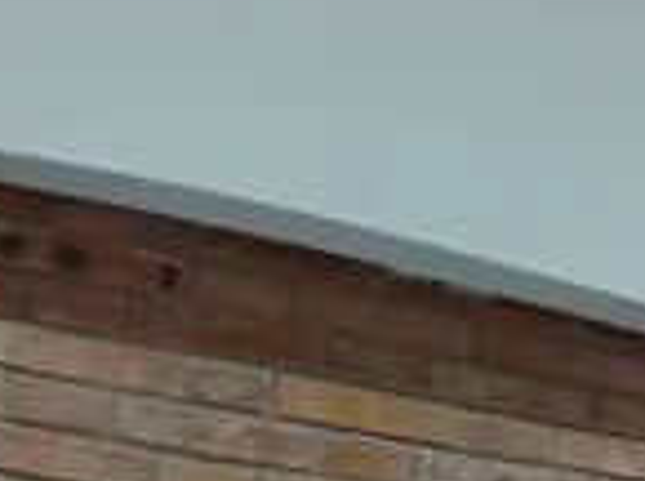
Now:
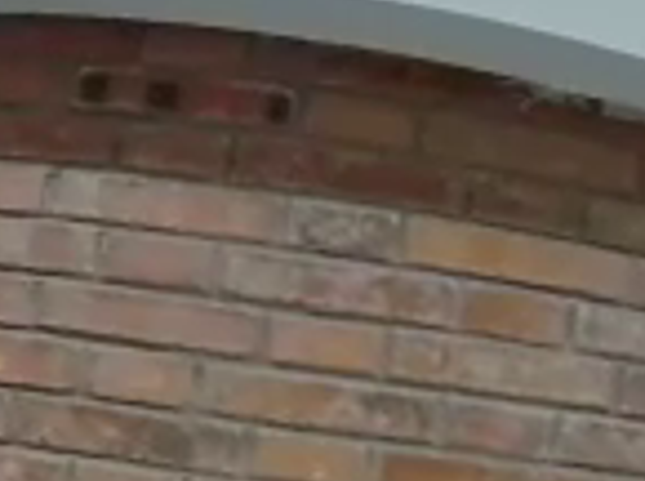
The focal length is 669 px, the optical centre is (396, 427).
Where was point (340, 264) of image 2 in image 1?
[219, 415]
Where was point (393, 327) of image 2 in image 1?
[263, 470]
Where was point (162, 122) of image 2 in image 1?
[67, 281]
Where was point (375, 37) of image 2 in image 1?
[256, 226]
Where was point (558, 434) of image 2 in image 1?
out of view
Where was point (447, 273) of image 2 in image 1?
[310, 424]
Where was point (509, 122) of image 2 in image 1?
[366, 296]
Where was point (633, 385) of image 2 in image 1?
out of view
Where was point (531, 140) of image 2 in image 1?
[384, 311]
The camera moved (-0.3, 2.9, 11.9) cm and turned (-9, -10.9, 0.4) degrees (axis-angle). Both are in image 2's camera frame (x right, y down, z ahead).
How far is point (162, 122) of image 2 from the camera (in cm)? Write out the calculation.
Match in image 1: (67, 281)
Lens distortion: too large to triangulate
Depth by eye ≈ 62.9 cm
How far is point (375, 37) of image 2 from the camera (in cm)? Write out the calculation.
Match in image 1: (256, 226)
Lens distortion: too large to triangulate
Depth by eye ≈ 57.1 cm
